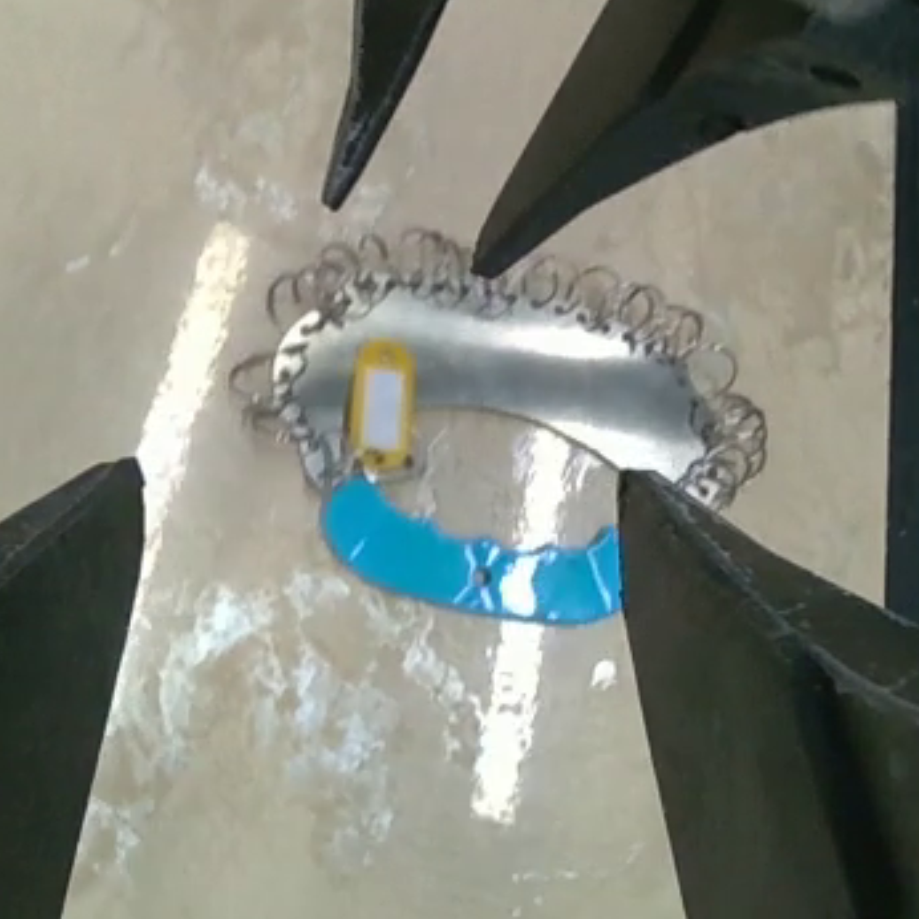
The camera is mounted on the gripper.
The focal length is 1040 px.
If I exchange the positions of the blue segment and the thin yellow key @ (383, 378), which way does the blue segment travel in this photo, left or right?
left
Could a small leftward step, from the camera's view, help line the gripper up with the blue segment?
no
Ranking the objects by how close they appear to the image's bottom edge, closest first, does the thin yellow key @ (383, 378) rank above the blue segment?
no
